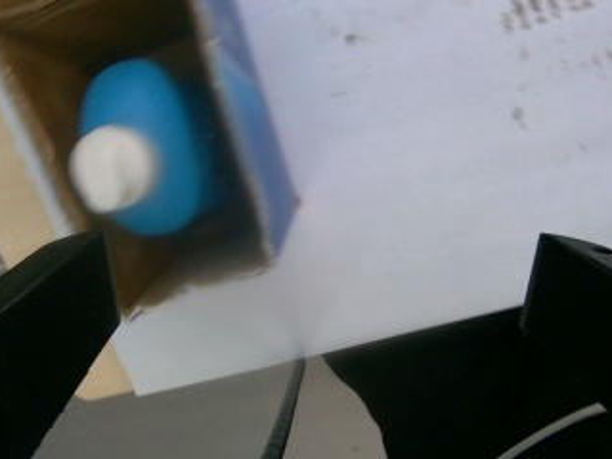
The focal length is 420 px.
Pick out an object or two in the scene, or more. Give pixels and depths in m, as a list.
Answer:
- box (255, 173): 0.202 m
- bottle (150, 152): 0.168 m
- white cap (117, 169): 0.154 m

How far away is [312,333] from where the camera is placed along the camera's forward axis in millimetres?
391

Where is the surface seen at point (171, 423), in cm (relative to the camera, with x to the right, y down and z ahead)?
(-39.5, 56.8, 118.5)

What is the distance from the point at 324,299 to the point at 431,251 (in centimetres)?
10.3

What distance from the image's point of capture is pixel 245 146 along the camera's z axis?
19.8 centimetres

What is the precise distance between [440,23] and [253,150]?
202 millimetres

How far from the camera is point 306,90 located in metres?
0.34

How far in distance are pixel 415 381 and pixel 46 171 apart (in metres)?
0.47

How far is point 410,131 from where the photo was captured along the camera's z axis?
1.122 feet

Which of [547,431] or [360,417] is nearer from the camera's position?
[547,431]

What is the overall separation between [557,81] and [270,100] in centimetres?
22.2

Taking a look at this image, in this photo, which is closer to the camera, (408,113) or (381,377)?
(408,113)

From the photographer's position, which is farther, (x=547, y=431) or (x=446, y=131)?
(x=547, y=431)

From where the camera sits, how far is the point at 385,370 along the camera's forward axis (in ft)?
1.73

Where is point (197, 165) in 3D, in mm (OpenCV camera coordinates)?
(-51, -30, 194)

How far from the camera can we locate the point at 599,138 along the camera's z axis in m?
0.34

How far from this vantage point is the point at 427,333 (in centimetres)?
54.4

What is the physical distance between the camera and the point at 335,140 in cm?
34.5
